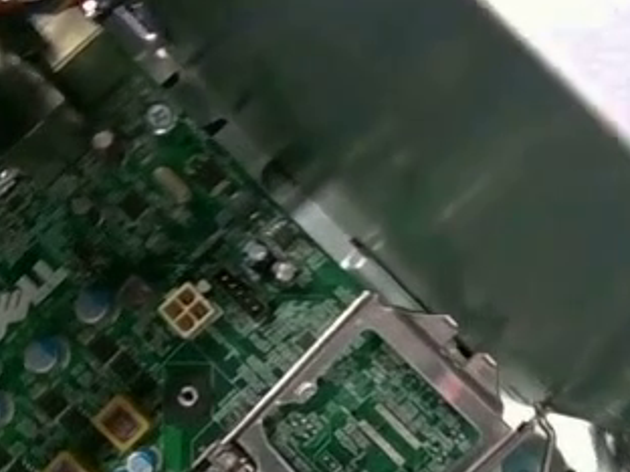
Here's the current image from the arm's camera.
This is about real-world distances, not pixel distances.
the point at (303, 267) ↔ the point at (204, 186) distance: 3.3 cm
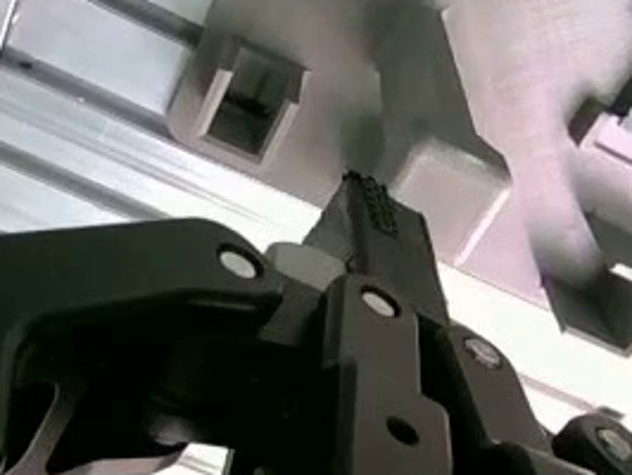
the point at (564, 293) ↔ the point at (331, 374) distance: 31.0 cm
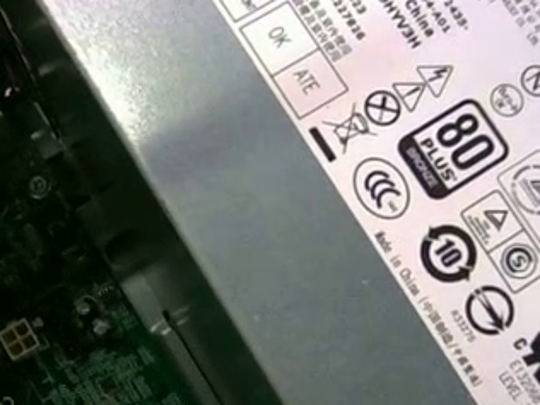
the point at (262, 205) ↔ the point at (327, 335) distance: 1.7 cm
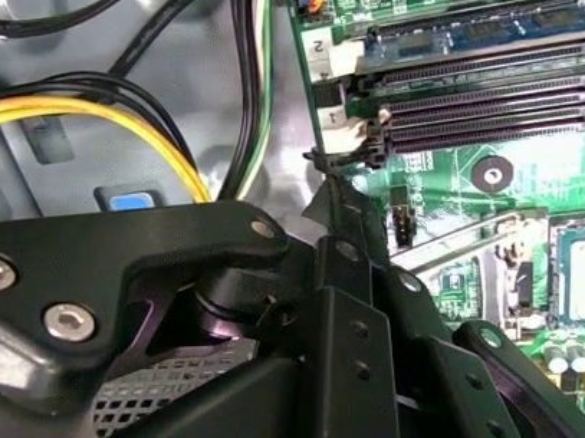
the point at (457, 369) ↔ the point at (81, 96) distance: 9.3 cm
